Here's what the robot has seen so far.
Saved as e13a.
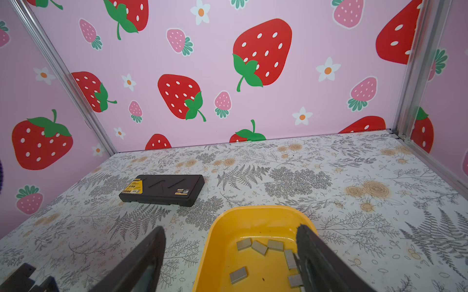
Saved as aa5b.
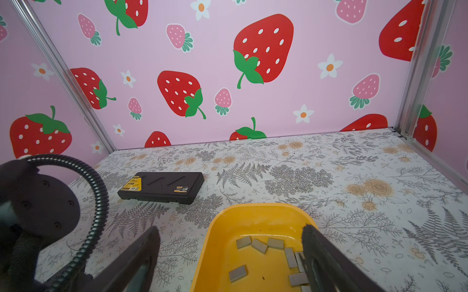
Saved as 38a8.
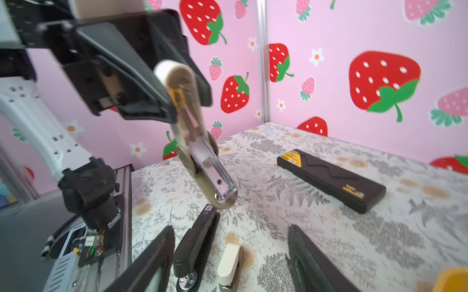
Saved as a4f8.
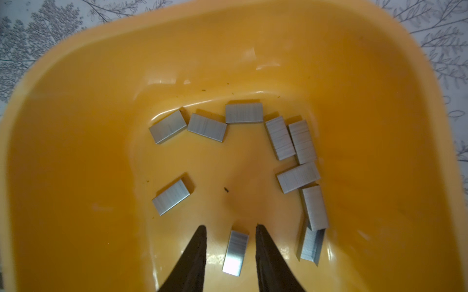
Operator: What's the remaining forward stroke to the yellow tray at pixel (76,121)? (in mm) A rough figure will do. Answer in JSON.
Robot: {"result_mm": 17}
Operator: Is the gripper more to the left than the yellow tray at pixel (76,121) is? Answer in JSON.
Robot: {"result": false}
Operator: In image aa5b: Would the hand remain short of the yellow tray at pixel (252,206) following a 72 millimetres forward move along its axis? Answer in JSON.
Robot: {"result": true}
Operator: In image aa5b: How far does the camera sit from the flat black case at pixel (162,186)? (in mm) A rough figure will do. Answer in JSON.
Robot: {"result_mm": 452}
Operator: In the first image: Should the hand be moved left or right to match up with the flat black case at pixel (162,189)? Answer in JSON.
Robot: {"result": "left"}
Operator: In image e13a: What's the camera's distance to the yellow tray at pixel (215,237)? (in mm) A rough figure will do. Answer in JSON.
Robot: {"result_mm": 274}
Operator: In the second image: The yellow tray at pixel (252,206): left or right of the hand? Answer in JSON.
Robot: {"result": "right"}
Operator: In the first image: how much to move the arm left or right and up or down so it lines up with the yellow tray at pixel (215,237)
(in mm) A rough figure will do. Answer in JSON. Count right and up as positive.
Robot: {"right_mm": -24, "up_mm": -169}
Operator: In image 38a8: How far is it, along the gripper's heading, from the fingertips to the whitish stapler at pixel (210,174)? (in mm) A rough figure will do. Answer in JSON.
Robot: {"result_mm": 48}
